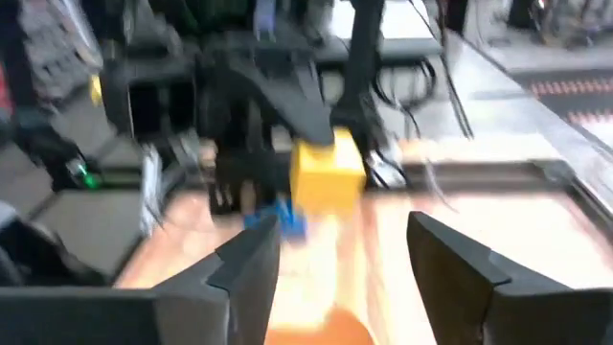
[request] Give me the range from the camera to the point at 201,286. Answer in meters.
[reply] 0.060 m
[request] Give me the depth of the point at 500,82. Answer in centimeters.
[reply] 285.8 cm
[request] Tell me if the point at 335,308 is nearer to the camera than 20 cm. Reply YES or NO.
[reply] NO
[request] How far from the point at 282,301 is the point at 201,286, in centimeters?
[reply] 38.7 cm
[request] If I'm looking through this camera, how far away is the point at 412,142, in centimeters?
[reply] 67.9 cm
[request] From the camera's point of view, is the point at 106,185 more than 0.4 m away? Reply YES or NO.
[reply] YES
